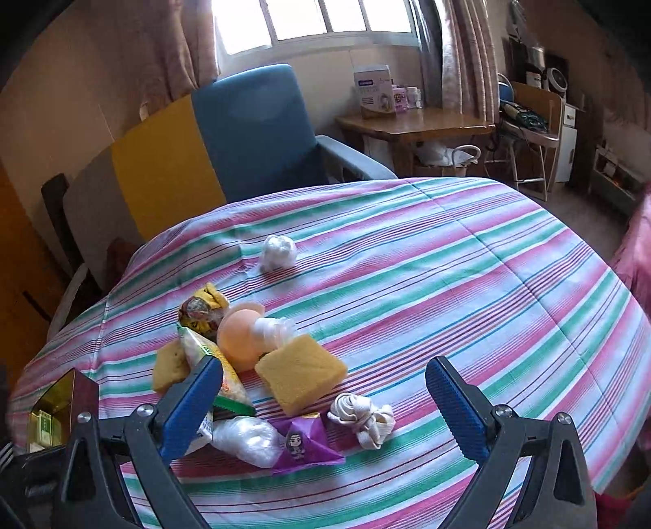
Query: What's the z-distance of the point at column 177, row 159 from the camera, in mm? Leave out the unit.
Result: 680
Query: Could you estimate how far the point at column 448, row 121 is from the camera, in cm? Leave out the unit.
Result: 73.6
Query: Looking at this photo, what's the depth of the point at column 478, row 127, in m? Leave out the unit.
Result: 0.660
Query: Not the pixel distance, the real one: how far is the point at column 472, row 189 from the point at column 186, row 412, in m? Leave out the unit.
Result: 0.518
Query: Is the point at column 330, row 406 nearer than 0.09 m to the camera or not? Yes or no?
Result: no
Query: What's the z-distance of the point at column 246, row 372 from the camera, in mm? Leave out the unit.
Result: 246
